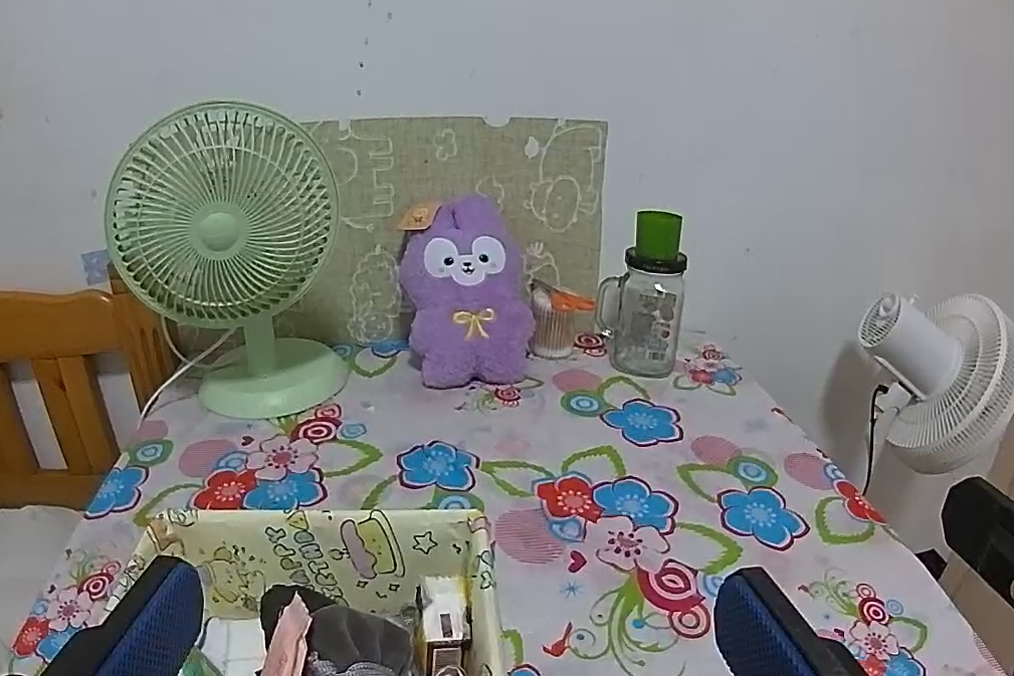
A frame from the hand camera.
1. If the camera had to dodge the green desk fan seen at <222, 198>, which way should it dodge, right or left?
right
2. Would a small pan to the left move the green desk fan seen at <222, 198> closer to the edge of the picture?
no
